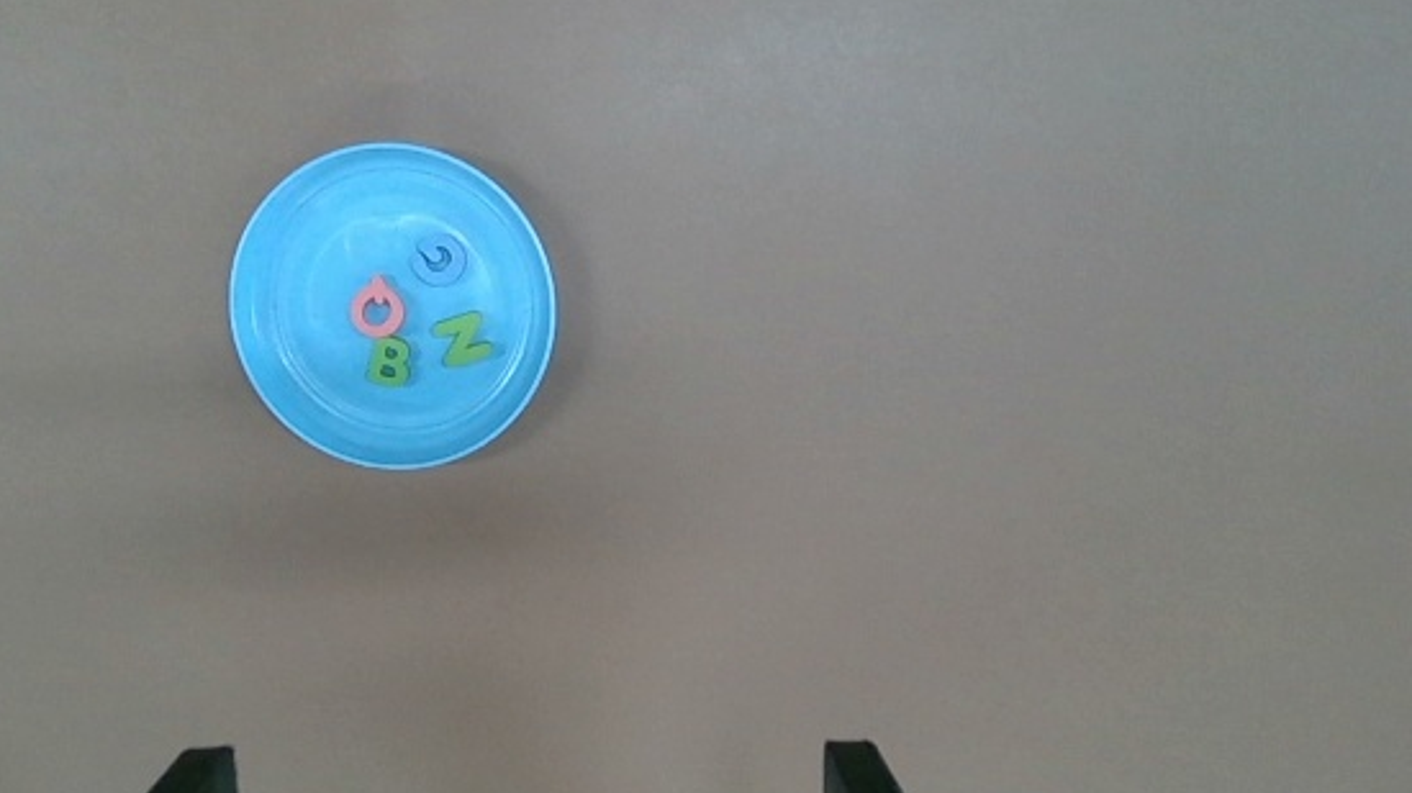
Prompt: what depth is the blue plate at (394, 293) at
Response: 61.6cm

Prompt: The blue plate at (394, 293) width?
Response: 19.7cm

